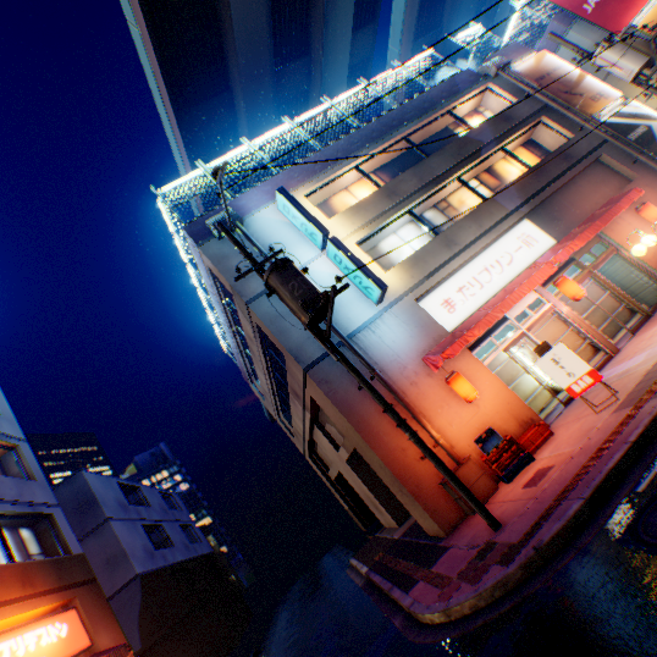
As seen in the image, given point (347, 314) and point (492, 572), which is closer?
point (492, 572)

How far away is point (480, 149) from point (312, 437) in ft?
50.6

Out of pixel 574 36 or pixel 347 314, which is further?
pixel 574 36

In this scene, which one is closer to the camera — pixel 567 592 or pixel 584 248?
pixel 567 592

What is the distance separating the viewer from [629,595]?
168 inches

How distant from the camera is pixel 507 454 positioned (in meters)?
10.0

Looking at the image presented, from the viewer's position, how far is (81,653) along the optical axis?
10.6 metres

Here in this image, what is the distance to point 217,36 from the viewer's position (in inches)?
906

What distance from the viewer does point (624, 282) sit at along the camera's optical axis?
15.3 meters

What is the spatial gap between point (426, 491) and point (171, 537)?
21.5 metres

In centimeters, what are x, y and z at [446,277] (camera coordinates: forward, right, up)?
(1391, 411, 177)

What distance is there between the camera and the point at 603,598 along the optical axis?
177 inches

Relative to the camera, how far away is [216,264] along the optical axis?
1329 cm

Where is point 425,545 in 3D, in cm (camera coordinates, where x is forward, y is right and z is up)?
(1073, 263, -593)

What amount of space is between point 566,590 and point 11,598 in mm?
11990

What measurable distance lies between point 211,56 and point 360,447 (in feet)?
80.6

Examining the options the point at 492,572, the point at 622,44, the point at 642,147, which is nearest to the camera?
the point at 492,572

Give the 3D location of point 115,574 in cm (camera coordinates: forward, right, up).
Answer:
(1743, -980, -1131)

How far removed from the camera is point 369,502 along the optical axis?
1806cm

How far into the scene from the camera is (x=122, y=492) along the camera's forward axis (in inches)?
878

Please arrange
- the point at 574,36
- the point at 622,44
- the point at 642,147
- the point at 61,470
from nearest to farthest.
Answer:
the point at 622,44
the point at 642,147
the point at 574,36
the point at 61,470

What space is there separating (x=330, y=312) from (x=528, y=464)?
21.1 ft

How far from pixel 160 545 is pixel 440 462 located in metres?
23.6
